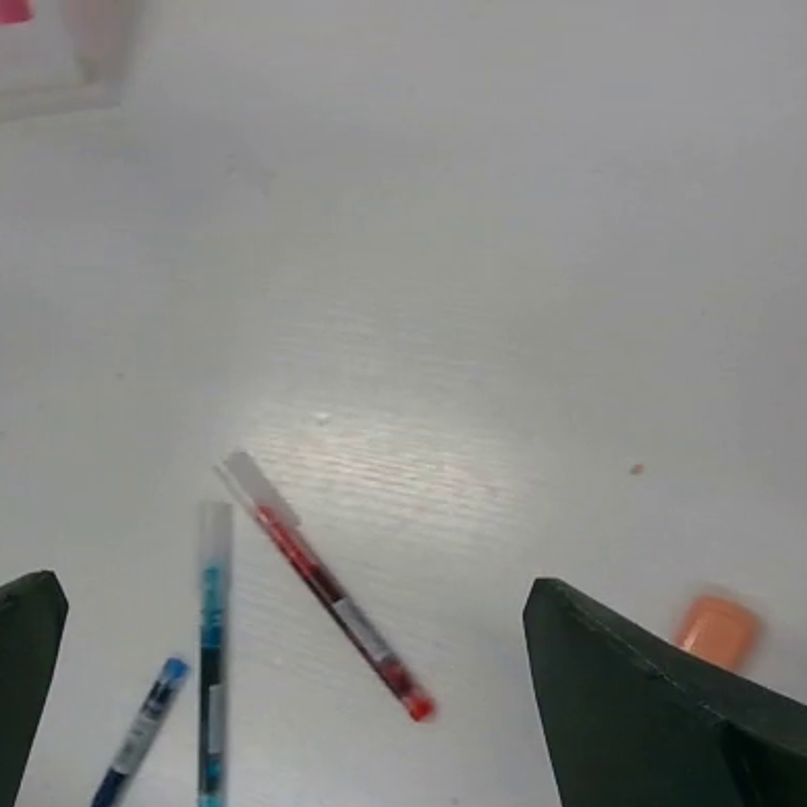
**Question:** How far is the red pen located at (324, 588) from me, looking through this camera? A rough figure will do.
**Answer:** About 14 inches.

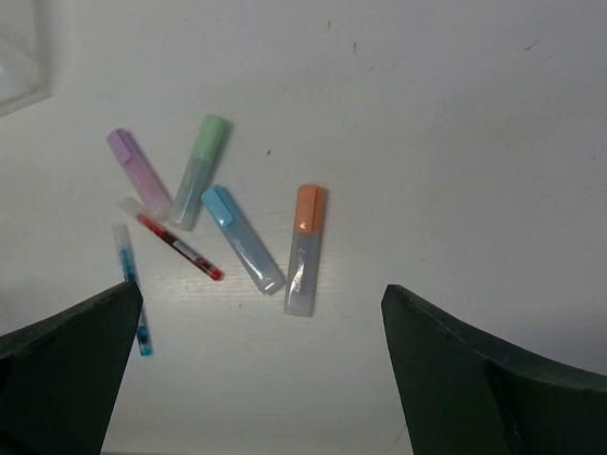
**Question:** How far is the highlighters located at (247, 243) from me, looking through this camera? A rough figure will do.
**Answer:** About 16 inches.

